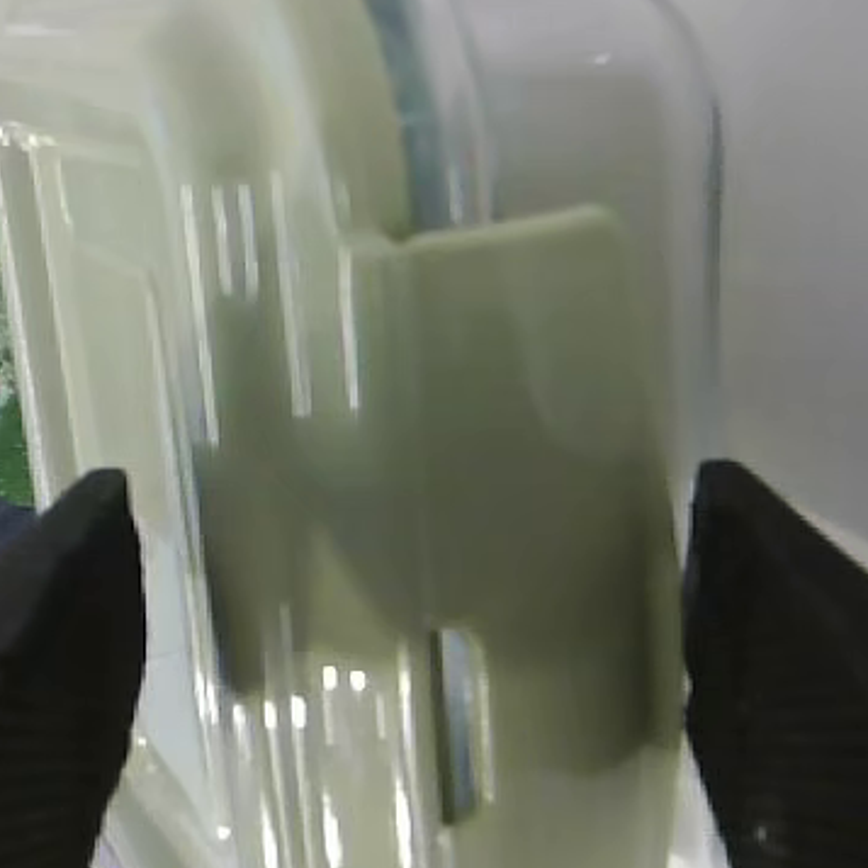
[request] What's the spacing between the jaw tips and the snap clip at (533,489)? Give it in inches. Roughly is fine. Number only.
[reply] 1
